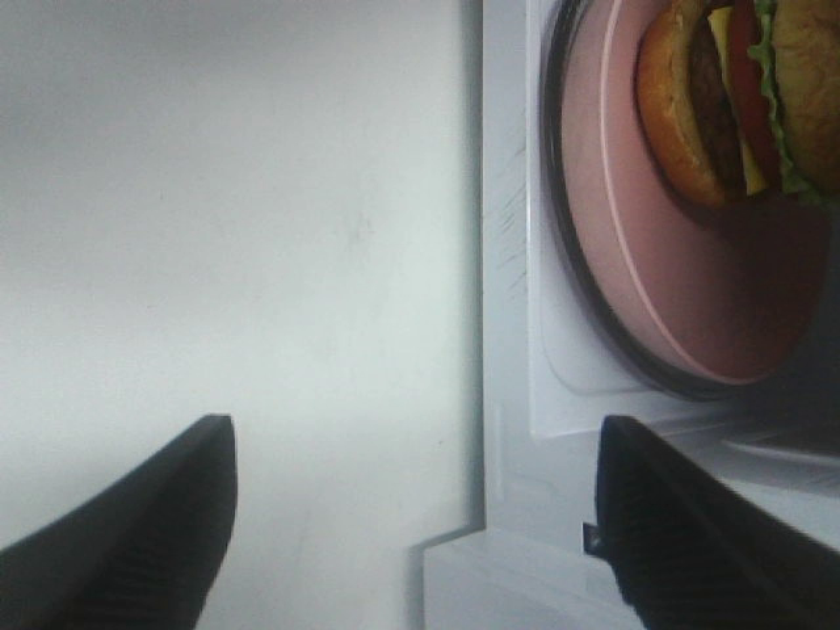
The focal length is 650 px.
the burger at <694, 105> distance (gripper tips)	23.5 cm
